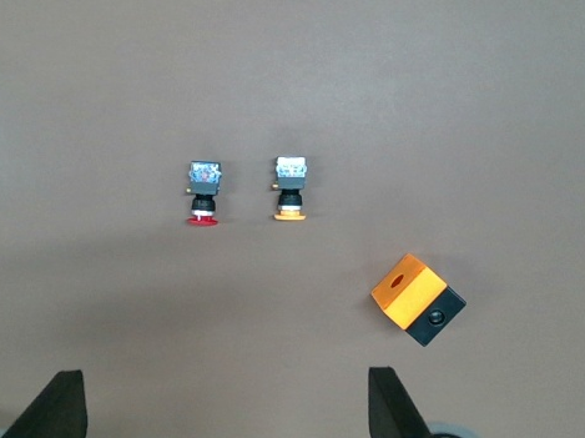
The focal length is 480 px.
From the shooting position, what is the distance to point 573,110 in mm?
610

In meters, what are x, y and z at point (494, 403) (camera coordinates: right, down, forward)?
(0.268, 0.246, 0.669)

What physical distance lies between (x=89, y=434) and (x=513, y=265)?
1.991ft

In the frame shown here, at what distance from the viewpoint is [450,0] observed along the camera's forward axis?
581 mm

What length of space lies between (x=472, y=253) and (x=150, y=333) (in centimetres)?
42.9

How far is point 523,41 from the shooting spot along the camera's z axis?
59.4cm

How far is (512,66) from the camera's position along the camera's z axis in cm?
59.8

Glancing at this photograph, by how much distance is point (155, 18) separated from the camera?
56.5cm

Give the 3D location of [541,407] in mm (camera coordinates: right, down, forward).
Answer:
(332, 251, 673)

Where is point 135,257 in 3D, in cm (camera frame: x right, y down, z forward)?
(-20.2, 5.0, 61.0)

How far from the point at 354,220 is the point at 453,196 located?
0.13 m

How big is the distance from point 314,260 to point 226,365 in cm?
18.3

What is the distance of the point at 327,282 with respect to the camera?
2.068ft

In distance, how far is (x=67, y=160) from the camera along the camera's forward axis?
587mm

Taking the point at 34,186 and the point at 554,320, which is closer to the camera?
the point at 34,186

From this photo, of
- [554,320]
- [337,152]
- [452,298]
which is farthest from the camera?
[554,320]

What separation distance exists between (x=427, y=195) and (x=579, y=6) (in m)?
0.29

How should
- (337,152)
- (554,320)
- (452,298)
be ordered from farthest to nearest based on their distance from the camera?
(554,320) > (337,152) > (452,298)

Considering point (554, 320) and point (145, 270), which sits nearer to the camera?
point (145, 270)

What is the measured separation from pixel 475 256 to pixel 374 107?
0.23 metres

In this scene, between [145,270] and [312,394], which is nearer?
[145,270]

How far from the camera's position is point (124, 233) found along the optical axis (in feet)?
1.98

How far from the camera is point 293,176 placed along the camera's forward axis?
57.9 cm
